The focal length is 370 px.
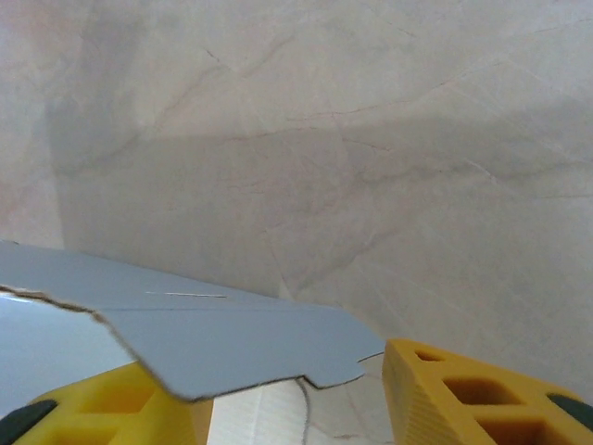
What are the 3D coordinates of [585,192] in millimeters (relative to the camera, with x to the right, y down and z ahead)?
(115, -12, 142)

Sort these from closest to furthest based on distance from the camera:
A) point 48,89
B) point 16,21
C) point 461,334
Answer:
point 461,334 → point 48,89 → point 16,21

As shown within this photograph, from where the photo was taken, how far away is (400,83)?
0.19 meters

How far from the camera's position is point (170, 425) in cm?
6.5

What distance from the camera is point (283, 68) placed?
0.742 feet

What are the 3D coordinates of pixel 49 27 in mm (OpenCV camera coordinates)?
(-267, -216, 397)

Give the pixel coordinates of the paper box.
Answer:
(214, 337)

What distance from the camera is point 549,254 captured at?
5.66 inches

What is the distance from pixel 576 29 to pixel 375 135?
3.64 inches

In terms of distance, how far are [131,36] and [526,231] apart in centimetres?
33.5

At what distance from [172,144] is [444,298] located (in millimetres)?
206

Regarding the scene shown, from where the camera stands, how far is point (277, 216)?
0.21 meters

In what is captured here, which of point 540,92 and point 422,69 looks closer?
point 540,92

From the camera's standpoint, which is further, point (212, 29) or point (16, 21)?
point (16, 21)

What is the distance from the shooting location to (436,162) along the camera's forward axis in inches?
6.75

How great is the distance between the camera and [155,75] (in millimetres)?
289

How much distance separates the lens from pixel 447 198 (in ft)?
0.55

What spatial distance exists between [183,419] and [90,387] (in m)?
0.02
